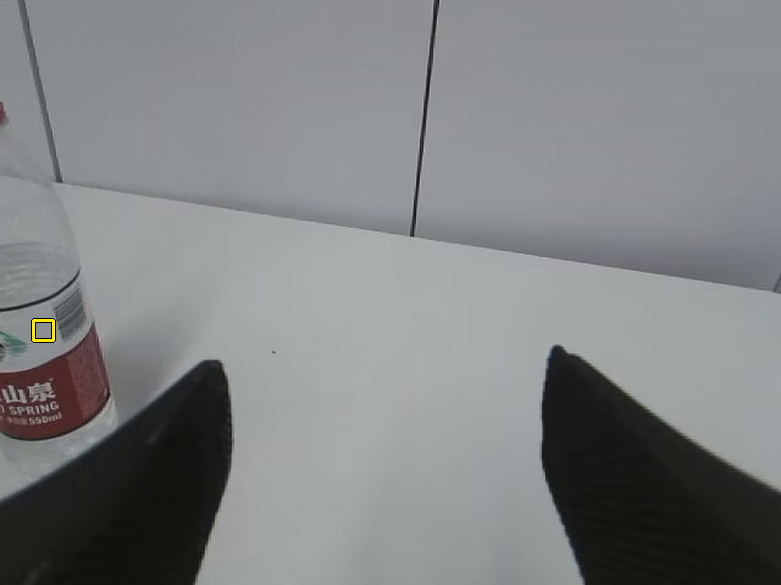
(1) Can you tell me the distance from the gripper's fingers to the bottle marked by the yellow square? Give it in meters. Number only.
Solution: 0.249
